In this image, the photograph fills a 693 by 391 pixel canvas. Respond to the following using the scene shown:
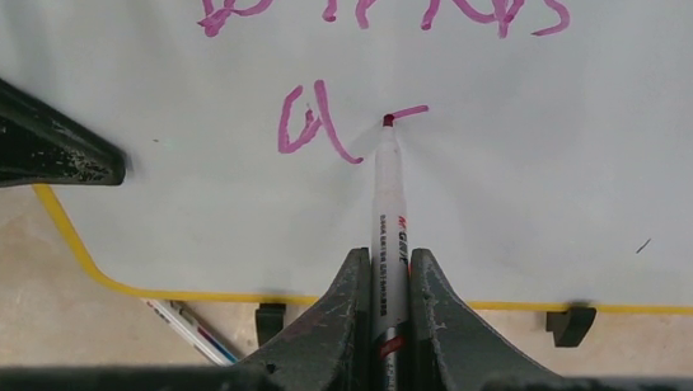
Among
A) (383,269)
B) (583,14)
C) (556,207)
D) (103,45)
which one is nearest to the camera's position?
(383,269)

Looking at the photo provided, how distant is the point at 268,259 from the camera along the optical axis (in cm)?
24.9

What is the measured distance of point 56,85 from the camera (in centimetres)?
18.2

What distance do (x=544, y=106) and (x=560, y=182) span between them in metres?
0.040

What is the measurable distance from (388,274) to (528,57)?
0.089 meters

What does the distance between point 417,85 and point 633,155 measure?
86mm

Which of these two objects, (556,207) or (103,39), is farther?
(556,207)

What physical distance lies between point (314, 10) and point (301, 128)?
0.045 meters

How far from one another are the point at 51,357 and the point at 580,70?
0.287 m

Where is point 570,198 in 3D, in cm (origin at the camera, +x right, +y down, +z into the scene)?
(8.8, 0.1, 20.8)

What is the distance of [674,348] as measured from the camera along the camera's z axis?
29.8cm

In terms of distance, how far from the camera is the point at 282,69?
172mm

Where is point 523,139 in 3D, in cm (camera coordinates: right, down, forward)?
(6.2, -2.0, 18.6)

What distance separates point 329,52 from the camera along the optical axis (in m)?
0.166

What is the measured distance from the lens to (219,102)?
0.183m

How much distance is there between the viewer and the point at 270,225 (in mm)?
231

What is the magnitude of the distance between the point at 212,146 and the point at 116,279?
4.17 inches

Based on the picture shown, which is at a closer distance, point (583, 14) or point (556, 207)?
point (583, 14)

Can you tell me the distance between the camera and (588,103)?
17.3 centimetres

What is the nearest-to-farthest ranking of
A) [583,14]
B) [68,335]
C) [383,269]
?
[383,269]
[583,14]
[68,335]

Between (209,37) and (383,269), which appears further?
(209,37)

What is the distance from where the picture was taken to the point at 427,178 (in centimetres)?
20.5

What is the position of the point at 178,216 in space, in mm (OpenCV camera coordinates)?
(-66, 8, 229)
